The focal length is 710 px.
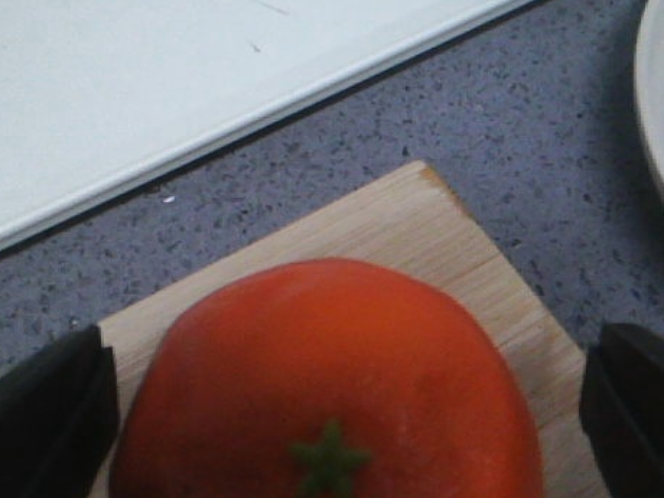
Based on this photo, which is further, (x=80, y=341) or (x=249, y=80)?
(x=249, y=80)

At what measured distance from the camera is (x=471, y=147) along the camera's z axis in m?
0.204

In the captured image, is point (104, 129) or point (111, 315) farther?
point (104, 129)

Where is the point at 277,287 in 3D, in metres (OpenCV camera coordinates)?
(-0.009, 0.006, 0.116)

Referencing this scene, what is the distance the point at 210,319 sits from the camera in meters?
0.114

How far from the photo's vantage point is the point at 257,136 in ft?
0.681

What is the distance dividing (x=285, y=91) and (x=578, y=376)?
0.115 m

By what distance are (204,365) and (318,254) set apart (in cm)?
7.2

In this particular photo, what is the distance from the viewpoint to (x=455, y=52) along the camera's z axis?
221 millimetres

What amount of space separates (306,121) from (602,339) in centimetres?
12.8

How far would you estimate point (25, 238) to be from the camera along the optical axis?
0.193m

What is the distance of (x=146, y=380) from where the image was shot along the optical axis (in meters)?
0.115

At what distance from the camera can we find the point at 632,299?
0.594ft

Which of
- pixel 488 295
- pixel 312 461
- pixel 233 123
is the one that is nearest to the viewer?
pixel 312 461

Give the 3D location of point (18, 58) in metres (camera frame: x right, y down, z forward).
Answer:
(-0.097, -0.059, 0.220)

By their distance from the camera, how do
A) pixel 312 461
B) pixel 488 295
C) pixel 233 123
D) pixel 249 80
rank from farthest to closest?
pixel 249 80, pixel 233 123, pixel 488 295, pixel 312 461

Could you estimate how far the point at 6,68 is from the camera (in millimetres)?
218

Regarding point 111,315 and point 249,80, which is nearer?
point 111,315

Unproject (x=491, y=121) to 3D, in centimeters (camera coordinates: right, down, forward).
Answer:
(4.8, -3.8, 20.8)

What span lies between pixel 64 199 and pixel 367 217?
7.8 centimetres

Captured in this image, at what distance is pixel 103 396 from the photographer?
0.340ft

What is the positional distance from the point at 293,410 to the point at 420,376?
0.061 ft

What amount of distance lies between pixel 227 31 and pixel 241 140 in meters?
0.042
